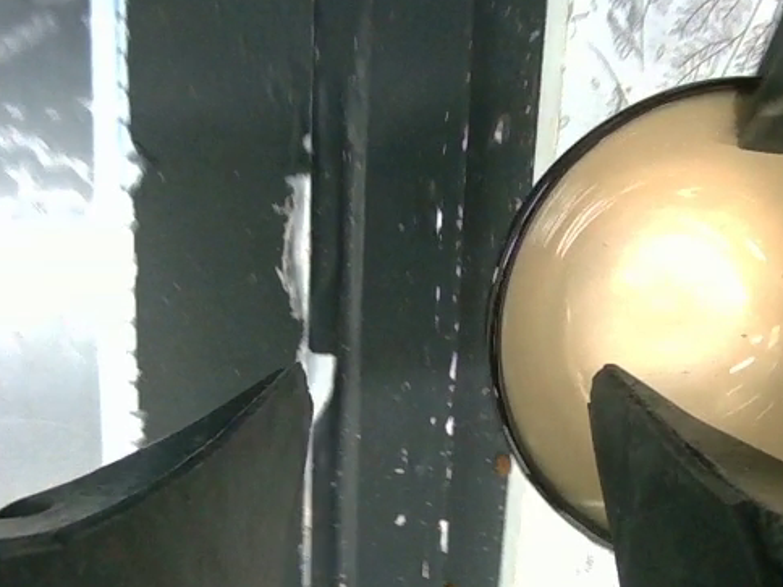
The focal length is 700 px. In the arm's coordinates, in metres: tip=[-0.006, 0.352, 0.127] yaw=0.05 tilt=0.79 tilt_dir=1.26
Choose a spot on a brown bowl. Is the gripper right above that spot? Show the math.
Brown bowl: at (738, 270)
Where the gripper would land: (346, 301)
Offset right in the image: about 0.100 m
Offset up in the image: about 0.016 m
Image right, in the arm's axes = (cos(yaw), sin(yaw)) = (cos(0.05), sin(0.05)) = (0.999, 0.050)
Image up, in the arm's axes = (-sin(yaw), cos(yaw)) = (-0.050, 0.999)
Move = offset right * image right + offset up * image up = 0.100 * (0.999, 0.050) + 0.016 * (-0.050, 0.999) = (0.099, 0.021) m
New position = tip + move = (-0.006, 0.352) + (0.099, 0.021) = (0.093, 0.373) m
Distance to move = sqrt(0.099^2 + 0.021^2) = 0.101 m
Lined up (within 0.02 m)? 0.101 >= 0.02, so no
